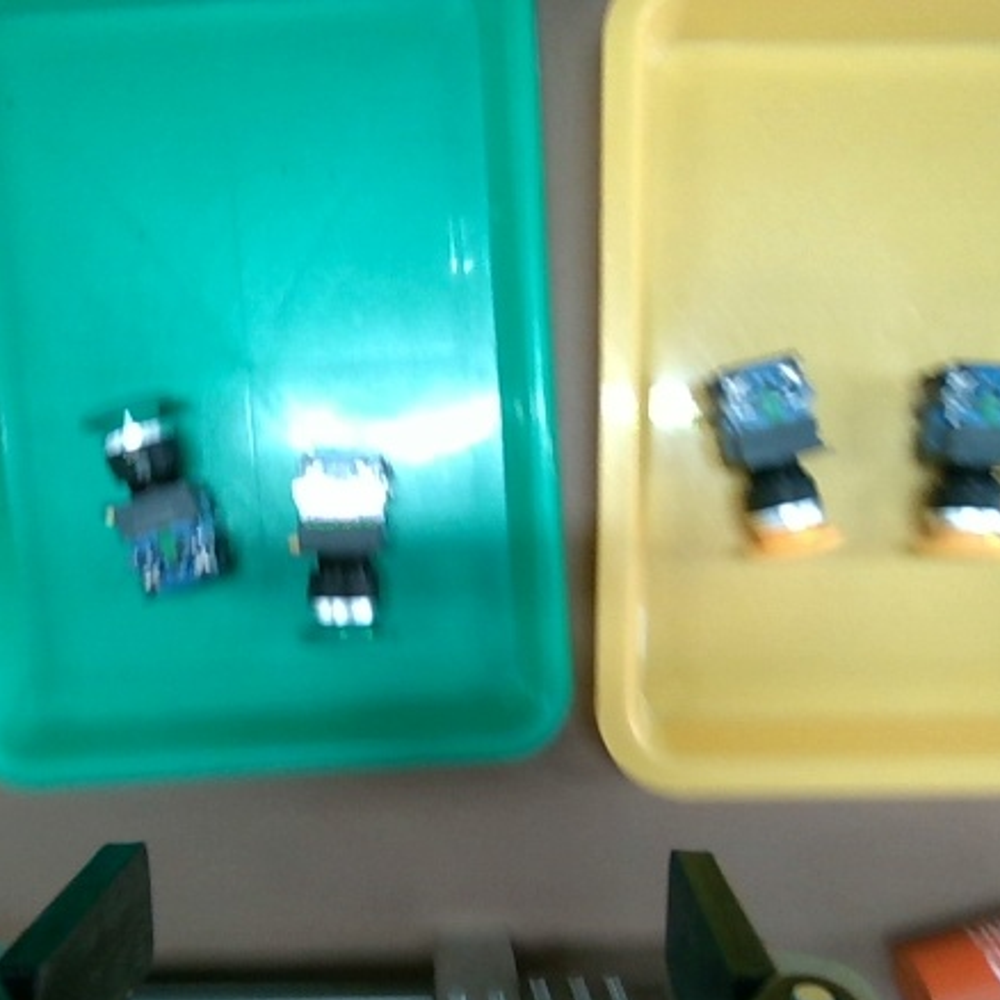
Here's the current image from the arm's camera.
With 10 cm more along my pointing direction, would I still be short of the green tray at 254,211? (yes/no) Yes.
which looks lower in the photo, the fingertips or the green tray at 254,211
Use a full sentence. In the photo, the fingertips appear lower than the green tray at 254,211.
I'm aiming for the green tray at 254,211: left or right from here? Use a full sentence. Aligning the TCP with the green tray at 254,211 requires a shift to the left.
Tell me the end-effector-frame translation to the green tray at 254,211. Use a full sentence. In the tool frame, the offset from the fingertips to the green tray at 254,211 is 7.9 cm to the left, 17.7 cm up and 22.5 cm forward.
